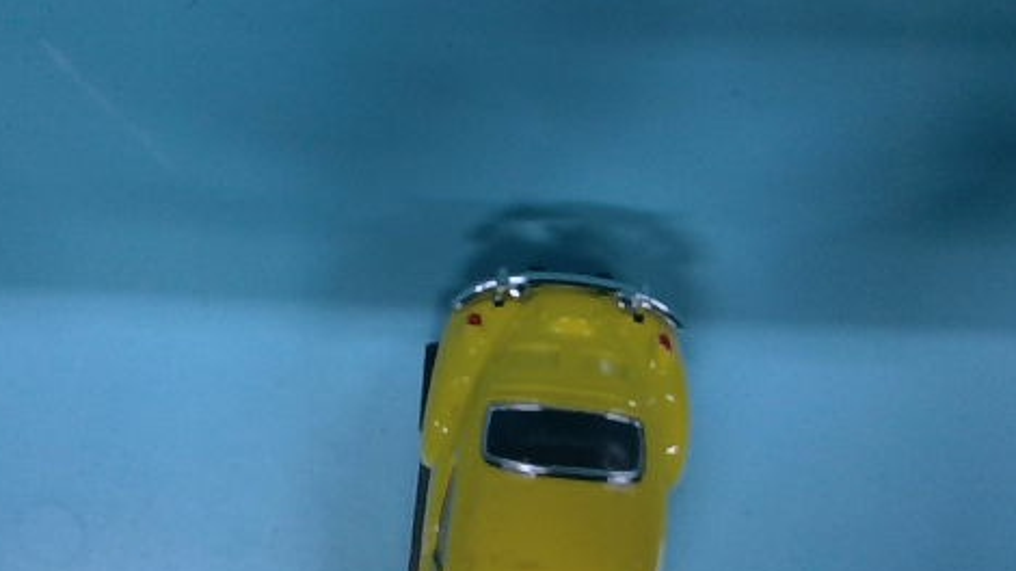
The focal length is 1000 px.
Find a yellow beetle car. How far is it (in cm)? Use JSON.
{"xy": [554, 381], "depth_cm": 16.4}
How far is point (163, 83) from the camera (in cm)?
18.2
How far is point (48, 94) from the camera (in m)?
0.184
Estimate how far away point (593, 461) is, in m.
0.161
